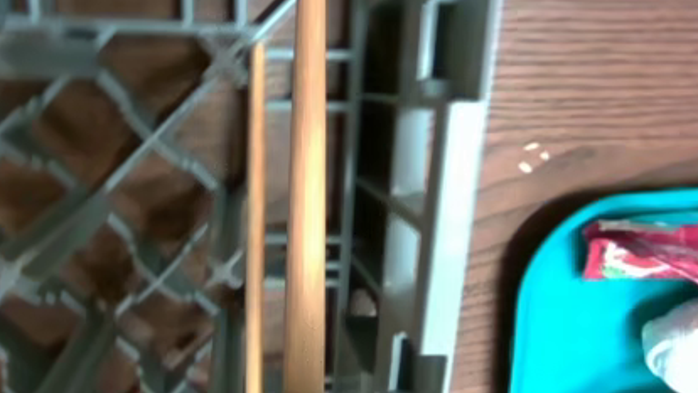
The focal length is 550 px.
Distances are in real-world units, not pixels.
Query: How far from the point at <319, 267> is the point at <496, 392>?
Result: 213 mm
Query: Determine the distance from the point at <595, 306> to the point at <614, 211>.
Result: 51 mm
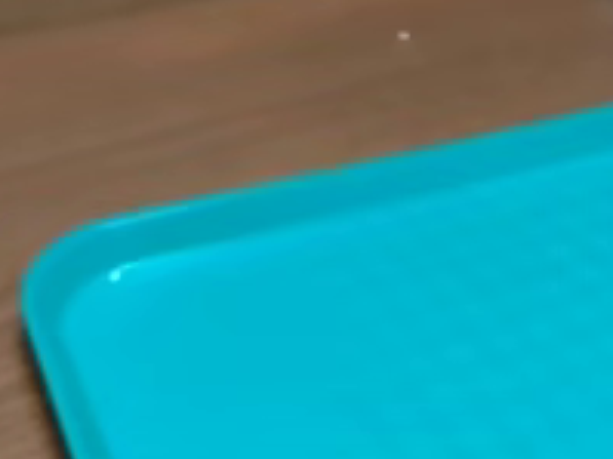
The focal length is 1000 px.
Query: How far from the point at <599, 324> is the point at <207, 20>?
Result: 331 mm
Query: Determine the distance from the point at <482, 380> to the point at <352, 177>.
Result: 117 mm
